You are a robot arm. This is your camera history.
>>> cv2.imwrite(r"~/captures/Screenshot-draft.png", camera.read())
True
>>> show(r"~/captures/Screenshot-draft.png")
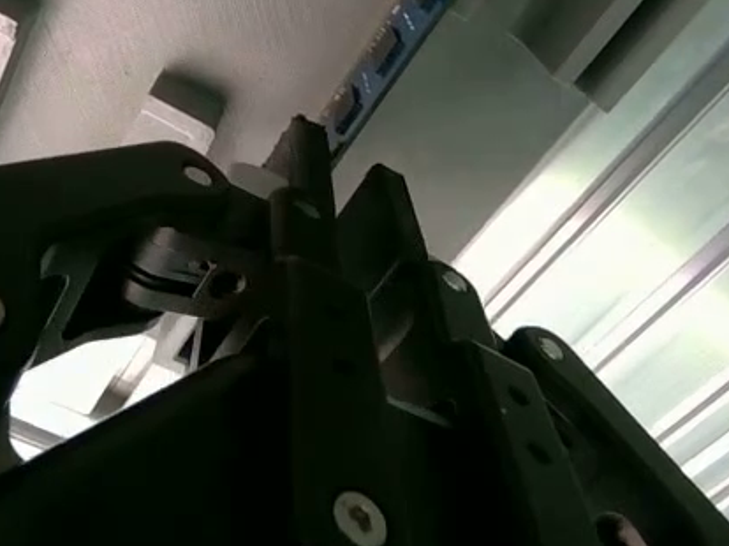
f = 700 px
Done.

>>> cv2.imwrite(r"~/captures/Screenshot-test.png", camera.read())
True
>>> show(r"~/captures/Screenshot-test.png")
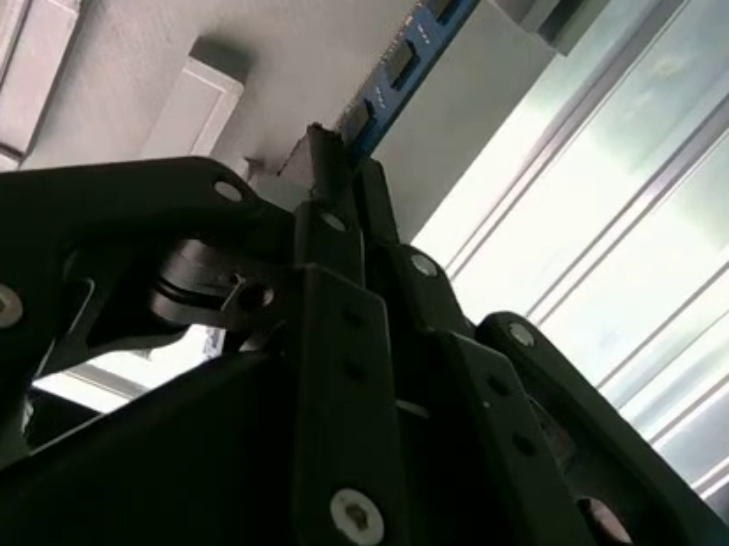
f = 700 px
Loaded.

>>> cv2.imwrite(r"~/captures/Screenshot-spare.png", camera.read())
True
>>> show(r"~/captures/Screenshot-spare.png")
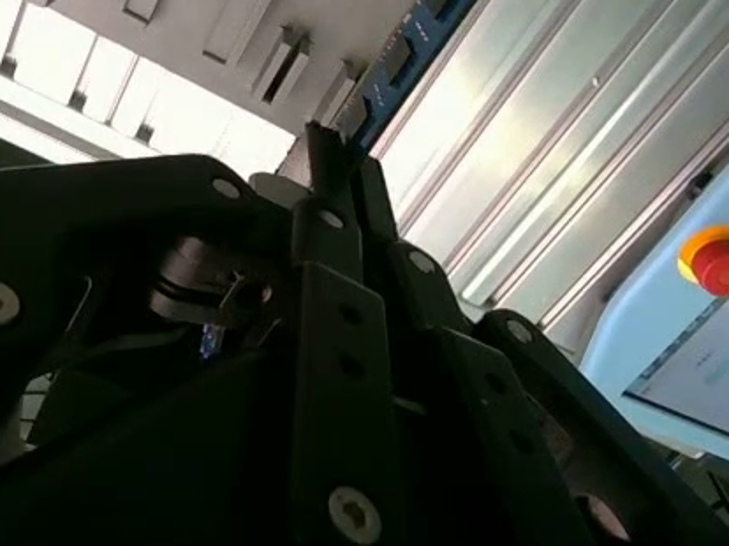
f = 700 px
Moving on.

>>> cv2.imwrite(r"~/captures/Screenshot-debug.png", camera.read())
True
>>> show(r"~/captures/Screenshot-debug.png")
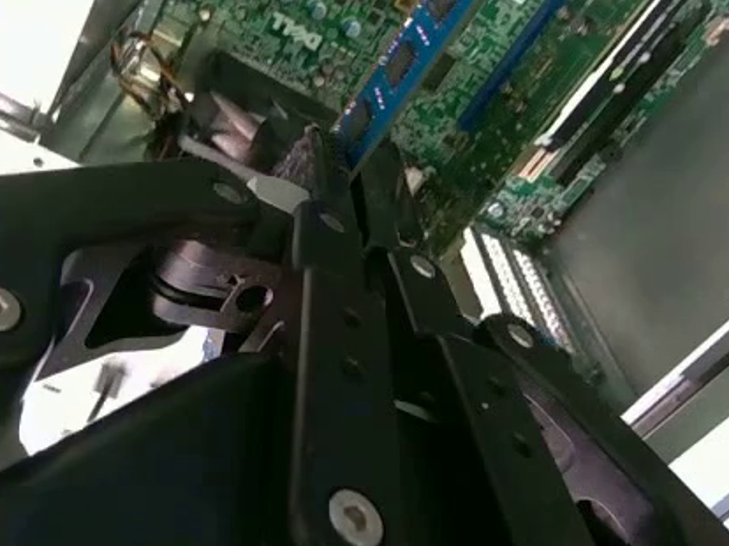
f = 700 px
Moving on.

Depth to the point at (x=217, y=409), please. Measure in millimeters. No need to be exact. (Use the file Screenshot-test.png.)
Measured from the camera, the point at (x=217, y=409) is 79 mm away.

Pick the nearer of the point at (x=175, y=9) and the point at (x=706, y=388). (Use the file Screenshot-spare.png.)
The nearer to the camera, of the point at (x=175, y=9) and the point at (x=706, y=388), is the point at (x=175, y=9).

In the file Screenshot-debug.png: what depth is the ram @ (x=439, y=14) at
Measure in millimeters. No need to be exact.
The camera sees the ram @ (x=439, y=14) at a depth of 154 mm.

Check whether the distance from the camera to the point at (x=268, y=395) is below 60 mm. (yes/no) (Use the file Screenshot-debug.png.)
No

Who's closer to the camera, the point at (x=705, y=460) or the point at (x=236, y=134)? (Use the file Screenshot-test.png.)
Of the two, the point at (x=705, y=460) and the point at (x=236, y=134), the one nearest the camera is the point at (x=236, y=134).

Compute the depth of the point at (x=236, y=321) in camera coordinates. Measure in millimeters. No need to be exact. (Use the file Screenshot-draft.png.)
The distance between the lens and the point at (x=236, y=321) is 111 mm.

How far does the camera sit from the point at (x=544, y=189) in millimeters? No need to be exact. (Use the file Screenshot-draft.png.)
From the lens, the point at (x=544, y=189) is about 184 mm away.

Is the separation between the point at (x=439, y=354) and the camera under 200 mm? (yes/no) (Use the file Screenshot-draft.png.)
Yes

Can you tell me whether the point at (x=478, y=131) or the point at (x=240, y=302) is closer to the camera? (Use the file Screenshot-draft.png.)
The point at (x=478, y=131) and the point at (x=240, y=302) differ in depth, and the closer of them is the point at (x=240, y=302).

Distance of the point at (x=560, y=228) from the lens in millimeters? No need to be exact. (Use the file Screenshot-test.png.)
The camera sees the point at (x=560, y=228) at a depth of 237 mm.

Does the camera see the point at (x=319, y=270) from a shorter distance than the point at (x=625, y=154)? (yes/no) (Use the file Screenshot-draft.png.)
Yes

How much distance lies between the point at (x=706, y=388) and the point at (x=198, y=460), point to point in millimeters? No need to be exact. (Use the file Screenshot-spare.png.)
The straight-line distance between the point at (x=706, y=388) and the point at (x=198, y=460) is 464 mm.

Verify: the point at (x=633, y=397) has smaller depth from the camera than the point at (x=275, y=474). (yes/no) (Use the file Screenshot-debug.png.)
No

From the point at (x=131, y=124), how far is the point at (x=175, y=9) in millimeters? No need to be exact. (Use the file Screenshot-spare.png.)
Taking depth into account, the point at (x=131, y=124) and the point at (x=175, y=9) are 72 mm apart.

